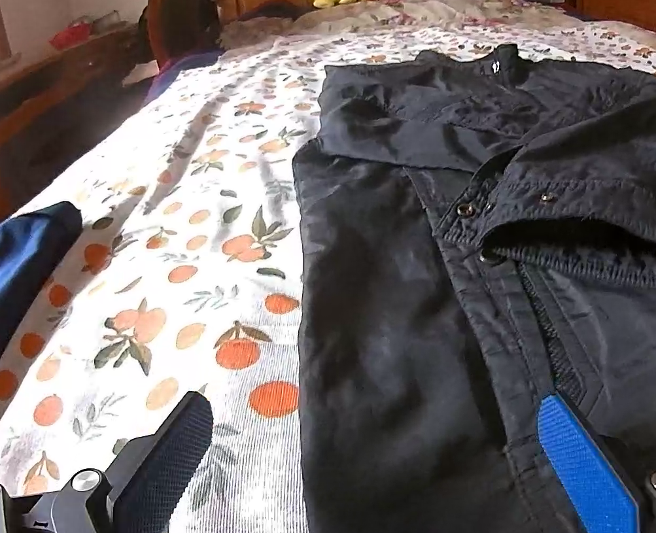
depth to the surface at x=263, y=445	5in
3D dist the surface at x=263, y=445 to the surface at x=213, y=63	46in
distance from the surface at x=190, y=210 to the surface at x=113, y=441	9in
